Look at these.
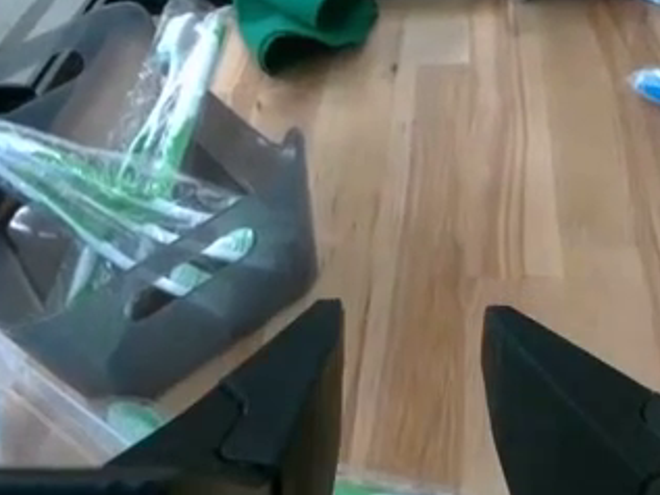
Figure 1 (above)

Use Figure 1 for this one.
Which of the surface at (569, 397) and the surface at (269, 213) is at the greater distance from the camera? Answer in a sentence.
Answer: I'd go with the surface at (269, 213).
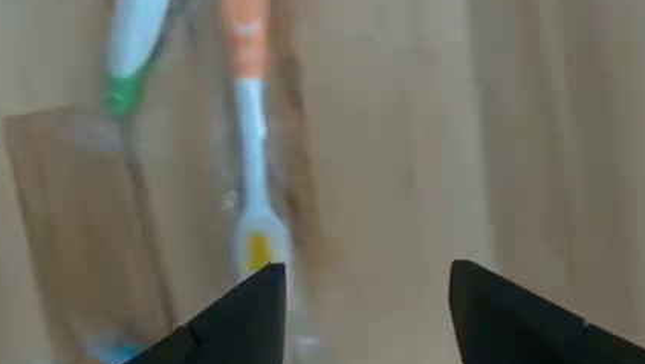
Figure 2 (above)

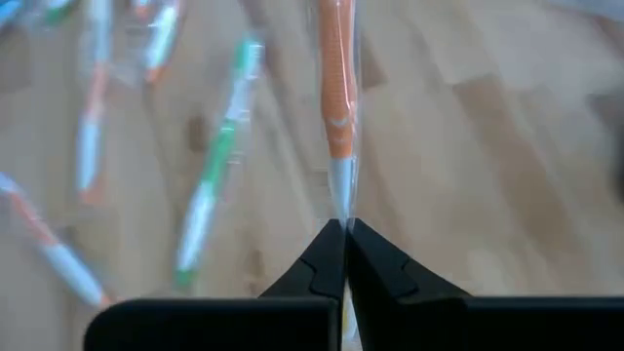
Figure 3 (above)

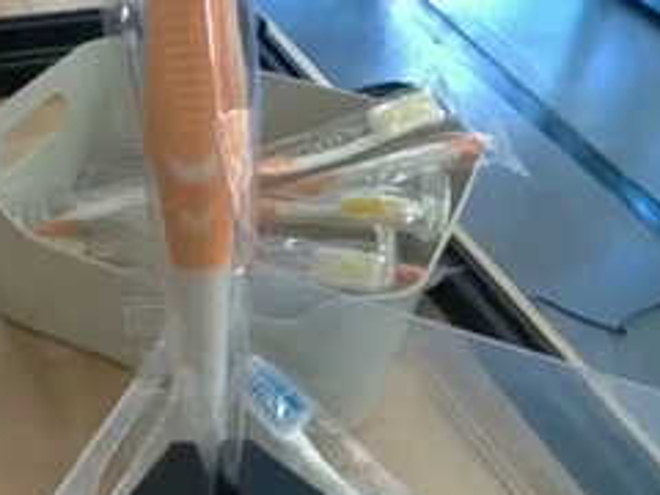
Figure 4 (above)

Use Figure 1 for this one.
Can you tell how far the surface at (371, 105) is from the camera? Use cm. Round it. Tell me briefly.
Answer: Estimated at 41 centimeters.
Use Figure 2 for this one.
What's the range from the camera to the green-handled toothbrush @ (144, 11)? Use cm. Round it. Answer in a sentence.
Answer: It's about 13 centimeters away.
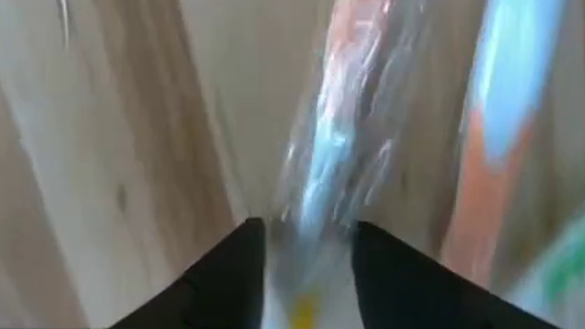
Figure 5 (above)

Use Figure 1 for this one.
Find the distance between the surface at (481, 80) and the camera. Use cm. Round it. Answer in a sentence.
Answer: The depth is 41 centimeters.
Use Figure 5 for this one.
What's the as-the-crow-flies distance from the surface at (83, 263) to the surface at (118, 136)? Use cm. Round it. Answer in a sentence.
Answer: I'd say 3 centimeters.
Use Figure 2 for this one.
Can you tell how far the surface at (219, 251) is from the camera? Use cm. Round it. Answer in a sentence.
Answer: That's 14 centimeters.
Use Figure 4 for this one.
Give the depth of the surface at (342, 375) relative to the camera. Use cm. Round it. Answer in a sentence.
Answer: I'd estimate 33 centimeters.
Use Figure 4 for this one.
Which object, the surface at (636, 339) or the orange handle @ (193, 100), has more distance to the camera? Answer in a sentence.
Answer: That's the surface at (636, 339).
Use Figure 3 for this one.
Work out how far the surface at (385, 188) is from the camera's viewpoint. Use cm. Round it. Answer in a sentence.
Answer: It's about 22 centimeters away.
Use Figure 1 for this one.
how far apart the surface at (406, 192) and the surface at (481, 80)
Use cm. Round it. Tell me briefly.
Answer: Around 10 centimeters.
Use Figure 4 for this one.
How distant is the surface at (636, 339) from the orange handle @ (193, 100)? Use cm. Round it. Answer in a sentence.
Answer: I'd say 181 centimeters.
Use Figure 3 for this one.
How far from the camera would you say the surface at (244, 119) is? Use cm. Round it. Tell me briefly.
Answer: Roughly 24 centimeters from the viewpoint.
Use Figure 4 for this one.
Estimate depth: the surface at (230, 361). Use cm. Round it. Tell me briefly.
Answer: Roughly 10 centimeters from the viewpoint.
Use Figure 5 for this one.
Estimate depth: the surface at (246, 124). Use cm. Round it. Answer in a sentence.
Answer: The camera is 10 centimeters from the surface at (246, 124).
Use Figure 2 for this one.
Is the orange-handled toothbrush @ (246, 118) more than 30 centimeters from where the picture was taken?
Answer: no
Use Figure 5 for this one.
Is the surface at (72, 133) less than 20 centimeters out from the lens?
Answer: yes
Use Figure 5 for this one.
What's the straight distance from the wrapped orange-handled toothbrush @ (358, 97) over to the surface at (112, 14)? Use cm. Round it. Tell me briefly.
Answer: Just about 6 centimeters.
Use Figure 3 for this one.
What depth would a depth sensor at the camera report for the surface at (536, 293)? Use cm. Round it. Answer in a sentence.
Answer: The depth is 20 centimeters.
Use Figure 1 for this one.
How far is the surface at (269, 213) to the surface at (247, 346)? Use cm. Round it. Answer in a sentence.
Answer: I'd say 7 centimeters.
